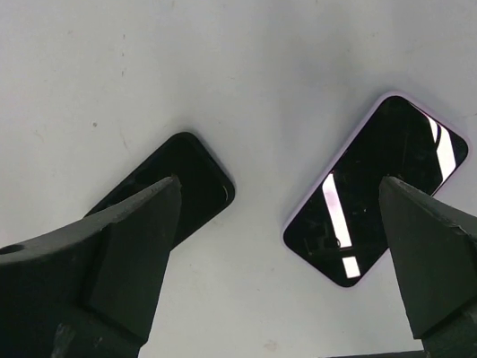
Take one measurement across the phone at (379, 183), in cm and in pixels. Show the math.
Actual span ≈ 15.0 cm
Edges: (314, 268), (432, 115)
Span in pixels = √((432 − 314)² + (268 − 115)²) = 193 px
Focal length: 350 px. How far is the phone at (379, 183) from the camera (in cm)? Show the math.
Distance from the camera = focal length × actual span / span in pixels = 350 × 15.0 / 193 = 27.2 cm
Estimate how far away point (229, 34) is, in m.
0.28
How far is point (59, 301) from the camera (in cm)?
7.0
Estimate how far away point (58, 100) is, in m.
0.33
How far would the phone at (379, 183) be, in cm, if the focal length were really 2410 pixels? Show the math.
Distance from the camera = focal length × actual span / span in pixels = 2410 × 15.0 / 193 = 187.3 cm
